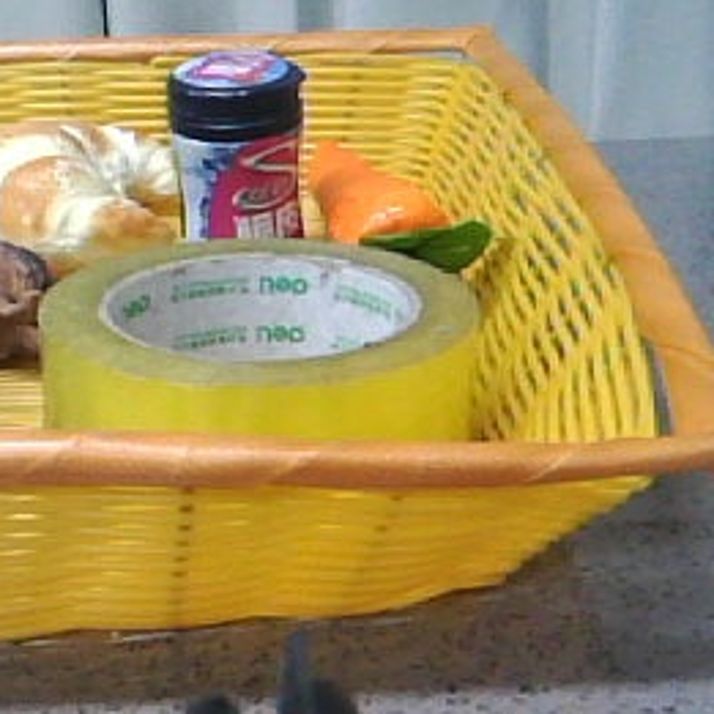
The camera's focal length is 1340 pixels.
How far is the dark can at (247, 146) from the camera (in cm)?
46.8
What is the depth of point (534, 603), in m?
0.312
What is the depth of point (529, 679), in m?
0.284
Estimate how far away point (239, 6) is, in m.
0.739
